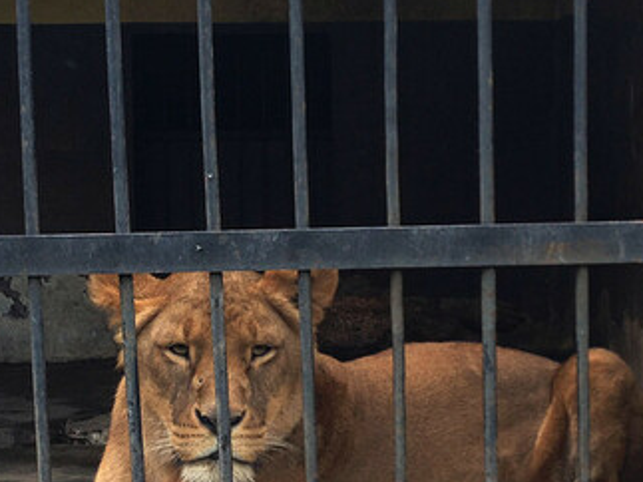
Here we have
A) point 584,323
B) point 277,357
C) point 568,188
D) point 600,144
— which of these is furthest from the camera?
point 568,188

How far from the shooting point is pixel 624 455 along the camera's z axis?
400 centimetres

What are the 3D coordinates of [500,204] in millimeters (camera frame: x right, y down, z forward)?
(1734, -355, 11429)

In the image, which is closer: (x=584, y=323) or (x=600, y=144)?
(x=584, y=323)

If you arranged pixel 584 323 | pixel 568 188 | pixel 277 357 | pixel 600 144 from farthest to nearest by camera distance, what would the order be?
1. pixel 568 188
2. pixel 600 144
3. pixel 277 357
4. pixel 584 323

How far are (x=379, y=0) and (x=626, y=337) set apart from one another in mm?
5205

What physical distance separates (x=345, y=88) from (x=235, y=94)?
1.11 meters

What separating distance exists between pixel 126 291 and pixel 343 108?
30.1 ft

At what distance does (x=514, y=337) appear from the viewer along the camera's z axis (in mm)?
11079

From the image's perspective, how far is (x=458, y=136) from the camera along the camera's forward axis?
38.9 ft

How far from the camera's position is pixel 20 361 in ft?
37.9

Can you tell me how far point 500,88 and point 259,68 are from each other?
7.97ft

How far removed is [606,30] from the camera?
8.92 metres

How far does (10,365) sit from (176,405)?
8.62 metres

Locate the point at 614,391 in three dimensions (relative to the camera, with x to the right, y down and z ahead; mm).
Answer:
(972, 501, 3920)

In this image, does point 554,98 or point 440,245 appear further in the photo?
point 554,98

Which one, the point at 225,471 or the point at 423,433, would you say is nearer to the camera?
the point at 225,471

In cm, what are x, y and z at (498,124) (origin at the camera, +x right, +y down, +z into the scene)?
(179, -117, 1192)

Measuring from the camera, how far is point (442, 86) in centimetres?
1188

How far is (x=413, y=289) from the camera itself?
11.4 meters

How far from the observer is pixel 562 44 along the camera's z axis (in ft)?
37.9

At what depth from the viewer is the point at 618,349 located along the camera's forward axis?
314 inches

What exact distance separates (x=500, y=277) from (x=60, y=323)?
4.41 m
